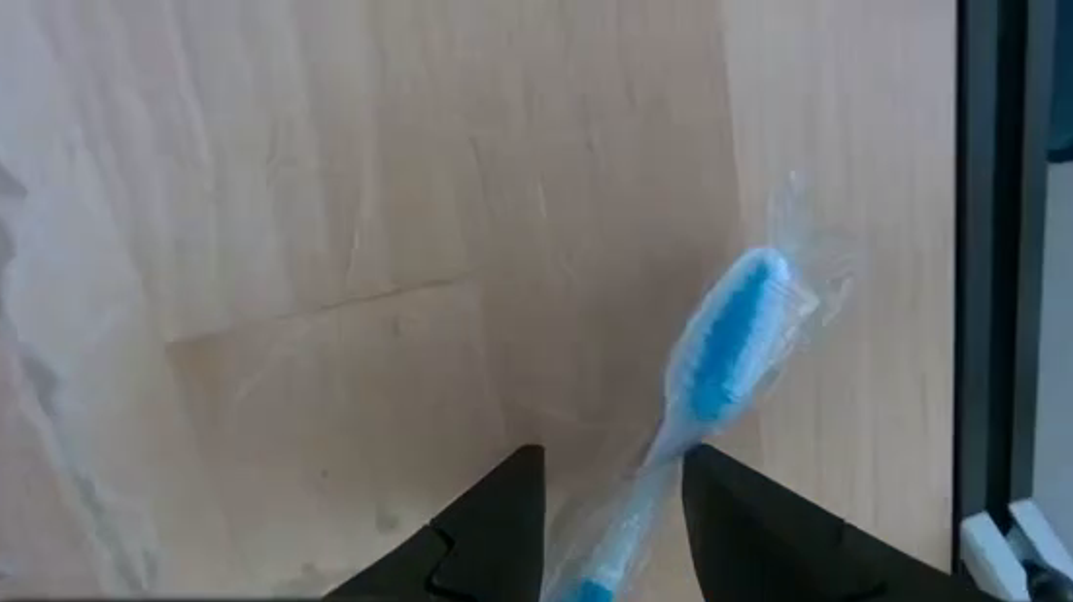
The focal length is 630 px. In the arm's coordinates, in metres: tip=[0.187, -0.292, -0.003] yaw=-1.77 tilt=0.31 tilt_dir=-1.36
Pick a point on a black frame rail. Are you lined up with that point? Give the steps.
Black frame rail: at (994, 292)
Spot straight below the gripper: (600, 455)
Offset right in the image ≈ 0.084 m
Offset up in the image ≈ 0.027 m
Image right, in the arm's axes = (cos(yaw), sin(yaw)) = (cos(-1.77), sin(-1.77)) = (-0.198, -0.980)
Image up, in the arm's axes = (-sin(yaw), cos(yaw)) = (0.980, -0.198)
Move = offset right × image right + offset up × image up = 0.084 × (-0.198, -0.980) + 0.027 × (0.980, -0.198) = (0.010, -0.088) m
Goal = tip + move = (0.187, -0.292) + (0.010, -0.088) = (0.197, -0.380) m
Distance to move = √(0.010² + (-0.088)²) = 0.089 m
Lined up (within 0.02 m)? 0.089 ≥ 0.02, so no
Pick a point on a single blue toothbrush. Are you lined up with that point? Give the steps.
Single blue toothbrush: at (722, 360)
Spot straight below the gripper: (600, 455)
Offset right in the image ≈ 0.021 m
Offset up in the image ≈ 0.018 m
Image right, in the arm's axes = (cos(yaw), sin(yaw)) = (cos(-1.77), sin(-1.77)) = (-0.198, -0.980)
Image up, in the arm's axes = (-sin(yaw), cos(yaw)) = (0.980, -0.198)
Move = offset right × image right + offset up × image up = 0.021 × (-0.198, -0.980) + 0.018 × (0.980, -0.198) = (0.013, -0.024) m
Goal = tip + move = (0.187, -0.292) + (0.013, -0.024) = (0.200, -0.316) m
Distance to move = √(0.013² + (-0.024)²) = 0.027 m
Lined up (within 0.02 m)? 0.027 ≥ 0.02, so no
